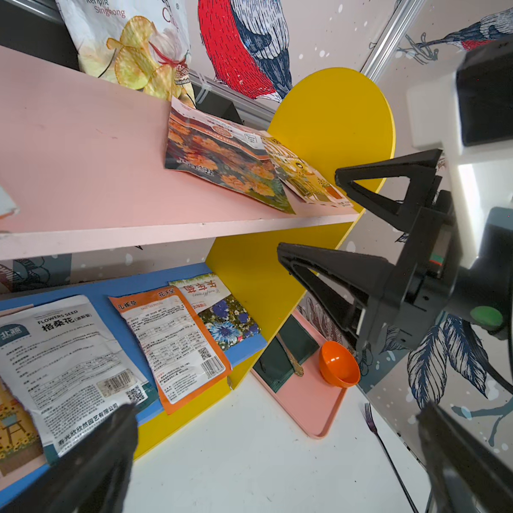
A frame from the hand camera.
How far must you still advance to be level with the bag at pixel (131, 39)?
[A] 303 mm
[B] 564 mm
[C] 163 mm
[A]

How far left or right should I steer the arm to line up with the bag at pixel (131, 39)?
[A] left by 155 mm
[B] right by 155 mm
[A]

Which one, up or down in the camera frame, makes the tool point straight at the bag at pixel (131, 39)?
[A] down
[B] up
[B]

